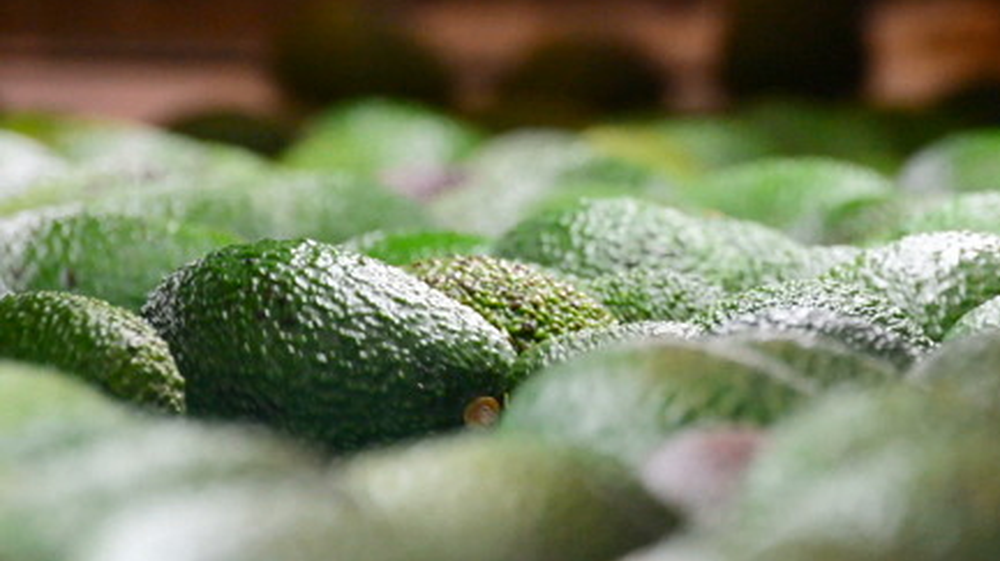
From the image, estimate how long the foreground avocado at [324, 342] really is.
9.2 cm

